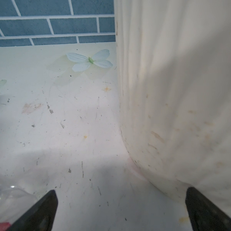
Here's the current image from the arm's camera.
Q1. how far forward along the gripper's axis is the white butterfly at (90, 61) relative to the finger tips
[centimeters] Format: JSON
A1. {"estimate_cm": 27.3}

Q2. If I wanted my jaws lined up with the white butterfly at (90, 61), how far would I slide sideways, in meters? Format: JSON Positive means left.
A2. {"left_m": 0.066}

